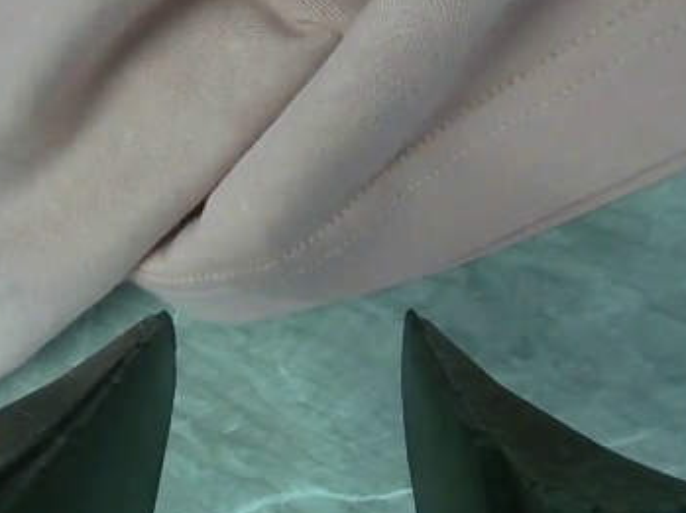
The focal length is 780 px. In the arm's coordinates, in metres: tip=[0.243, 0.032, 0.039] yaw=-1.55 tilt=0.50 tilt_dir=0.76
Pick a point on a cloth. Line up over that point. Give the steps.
Cloth: pixel (254, 44)
Going straight down, the gripper lands at: (315, 288)
Offset right in the image ≈ -0.016 m
Offset up in the image ≈ 0.047 m
Image right, in the arm's axes = (cos(yaw), sin(yaw)) = (cos(-1.55), sin(-1.55)) = (0.021, -1.000)
Image up, in the arm's axes = (-sin(yaw), cos(yaw)) = (1.000, 0.021)
Move = offset right × image right + offset up × image up = -0.016 × (0.021, -1.000) + 0.047 × (1.000, 0.021) = (0.047, 0.017) m
Target = tip + move = (0.243, 0.032) + (0.047, 0.017) = (0.290, 0.049) m
Length of the move = √(0.047² + 0.017²) = 0.050 m
Lined up already (within 0.02 m)? 0.050 ≥ 0.02, so no
